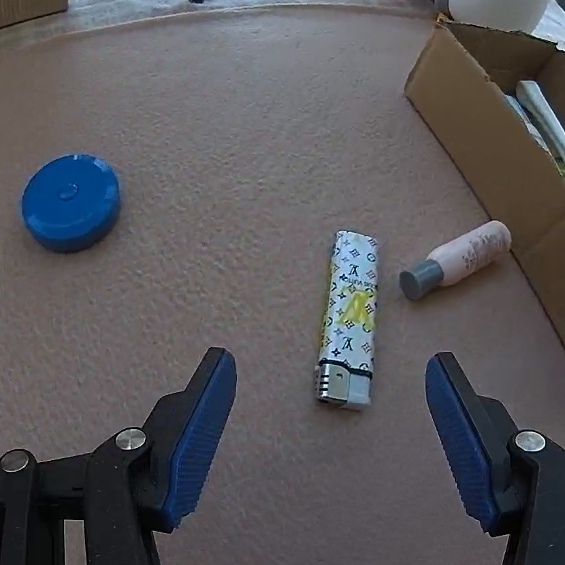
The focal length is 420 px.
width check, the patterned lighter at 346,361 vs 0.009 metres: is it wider Yes.
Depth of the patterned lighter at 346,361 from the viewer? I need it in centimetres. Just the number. 16.4
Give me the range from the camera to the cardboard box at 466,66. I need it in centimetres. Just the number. 22.5
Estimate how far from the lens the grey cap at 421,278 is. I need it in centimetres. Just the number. 19.2
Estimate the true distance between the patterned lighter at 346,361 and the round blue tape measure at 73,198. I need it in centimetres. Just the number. 14.0
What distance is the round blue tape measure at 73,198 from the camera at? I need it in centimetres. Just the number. 16.3
